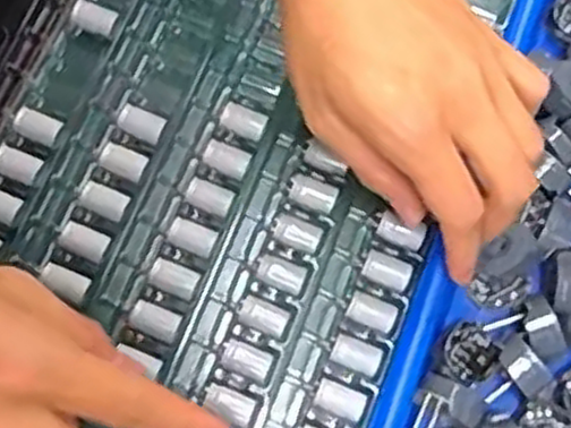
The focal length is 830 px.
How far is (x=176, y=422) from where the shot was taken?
301 mm

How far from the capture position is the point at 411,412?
364mm

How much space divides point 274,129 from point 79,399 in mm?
156

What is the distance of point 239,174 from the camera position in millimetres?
376

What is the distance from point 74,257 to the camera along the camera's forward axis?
363mm

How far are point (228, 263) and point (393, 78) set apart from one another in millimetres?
120

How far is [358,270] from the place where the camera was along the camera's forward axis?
37.5cm

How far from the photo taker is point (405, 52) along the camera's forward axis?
29.8cm

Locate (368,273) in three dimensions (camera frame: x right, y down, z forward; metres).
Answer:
(0.037, 0.026, 0.373)

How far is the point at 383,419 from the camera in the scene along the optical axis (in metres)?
0.35

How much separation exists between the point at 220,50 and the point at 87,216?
0.331 feet

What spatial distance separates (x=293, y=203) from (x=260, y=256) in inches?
1.13

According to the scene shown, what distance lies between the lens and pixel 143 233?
0.37m

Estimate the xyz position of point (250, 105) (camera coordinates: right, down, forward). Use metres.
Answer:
(-0.016, -0.051, 0.384)

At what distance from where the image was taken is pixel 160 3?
39.6 cm

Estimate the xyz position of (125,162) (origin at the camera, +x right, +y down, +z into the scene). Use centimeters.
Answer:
(-7.3, -2.4, 37.3)

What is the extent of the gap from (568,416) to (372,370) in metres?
0.09
